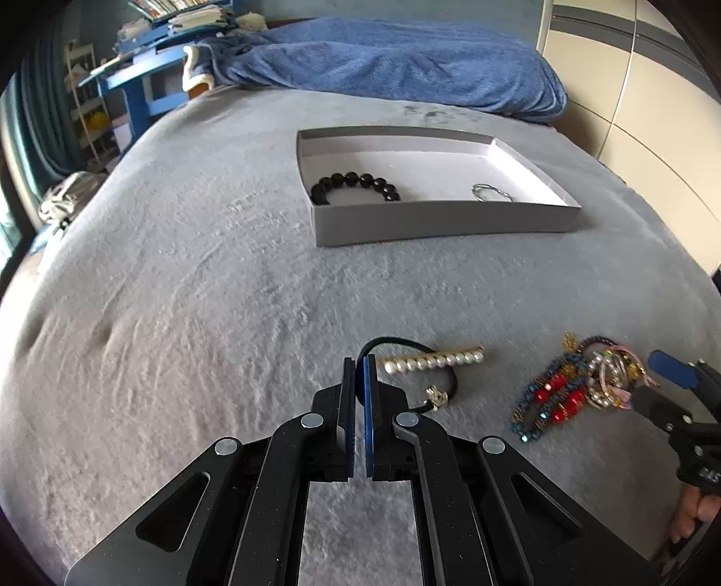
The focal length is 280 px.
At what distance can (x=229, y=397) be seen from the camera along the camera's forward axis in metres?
0.126

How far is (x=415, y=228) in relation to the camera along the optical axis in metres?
0.204

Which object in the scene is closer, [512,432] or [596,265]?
[512,432]

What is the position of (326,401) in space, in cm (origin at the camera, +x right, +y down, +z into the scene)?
(-1.2, 3.5, 8.9)

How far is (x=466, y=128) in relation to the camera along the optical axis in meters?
0.478

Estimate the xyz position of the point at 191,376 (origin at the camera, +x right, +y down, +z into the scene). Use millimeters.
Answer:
(-94, 44, 130)

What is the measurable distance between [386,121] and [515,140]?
0.322m

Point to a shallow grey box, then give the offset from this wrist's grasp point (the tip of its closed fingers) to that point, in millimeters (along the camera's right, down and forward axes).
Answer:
(442,221), offset (63, -94, 73)

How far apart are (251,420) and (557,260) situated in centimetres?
27.9

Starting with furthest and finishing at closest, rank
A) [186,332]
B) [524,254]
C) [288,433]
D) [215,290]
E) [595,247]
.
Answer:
[595,247]
[524,254]
[215,290]
[186,332]
[288,433]

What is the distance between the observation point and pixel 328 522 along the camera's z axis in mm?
92

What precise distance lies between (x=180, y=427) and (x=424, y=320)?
0.503 ft

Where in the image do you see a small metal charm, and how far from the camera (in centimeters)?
[436,397], 13.1 centimeters

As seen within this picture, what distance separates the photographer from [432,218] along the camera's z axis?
19.9 cm

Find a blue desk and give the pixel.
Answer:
[135,86]

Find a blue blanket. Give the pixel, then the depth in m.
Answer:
[397,63], 0.653 m

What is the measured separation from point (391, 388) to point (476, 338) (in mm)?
87

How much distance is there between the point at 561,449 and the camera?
0.362 ft

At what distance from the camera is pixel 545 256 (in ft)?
0.716

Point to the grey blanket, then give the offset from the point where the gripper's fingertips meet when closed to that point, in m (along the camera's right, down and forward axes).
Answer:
(180, 293), offset (-0.125, -0.038, 0.034)

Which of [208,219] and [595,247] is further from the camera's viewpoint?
[595,247]

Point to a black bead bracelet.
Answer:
[356,185]

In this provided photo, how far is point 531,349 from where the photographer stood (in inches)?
6.09
